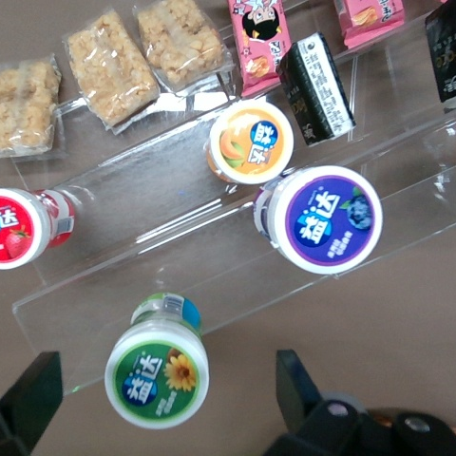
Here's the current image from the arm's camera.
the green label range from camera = 19 cm
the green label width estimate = 4 cm
